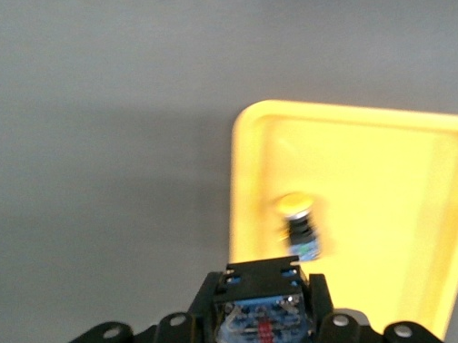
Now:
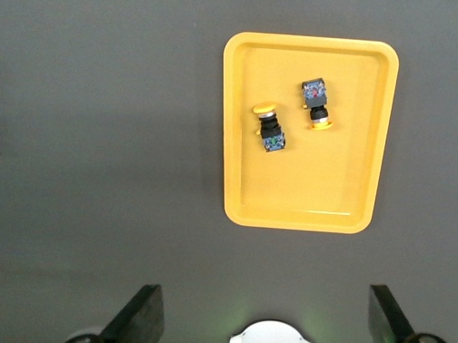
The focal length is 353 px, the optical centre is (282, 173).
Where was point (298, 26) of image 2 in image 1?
[345, 91]
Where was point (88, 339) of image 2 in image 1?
on the gripper
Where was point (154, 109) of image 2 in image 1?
[136, 197]
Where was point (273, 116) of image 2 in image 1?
[305, 217]
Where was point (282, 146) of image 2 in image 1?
[316, 255]
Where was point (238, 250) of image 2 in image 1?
out of view
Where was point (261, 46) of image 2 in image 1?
[290, 119]
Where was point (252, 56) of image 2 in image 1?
[276, 132]
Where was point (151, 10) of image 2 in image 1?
[133, 66]
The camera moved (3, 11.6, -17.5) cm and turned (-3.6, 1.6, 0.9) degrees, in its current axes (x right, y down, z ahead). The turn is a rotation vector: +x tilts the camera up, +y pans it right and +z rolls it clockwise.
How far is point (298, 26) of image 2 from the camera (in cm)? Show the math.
In image 1: (345, 91)
Lens distortion: small
Corrected for the turn = (345, 91) rotated by (3.6, -1.6, -0.9) degrees = (334, 67)
Disparity in y = 67 - 26 = 41 px
Pixels from centre = 67 - 173 = -106 px
Depth = (focal length * move down - pixels from centre * move ahead) / disparity = (353 * 11.6 - (-106) * (-17.5)) / 41 = (4094.8 - 1855) / 41 = 2239.8 / 41 = 54.6 cm
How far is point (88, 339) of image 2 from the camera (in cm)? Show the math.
In image 1: it moves with the camera, so can't triangulate
Estimated depth ≈ 10.7 cm
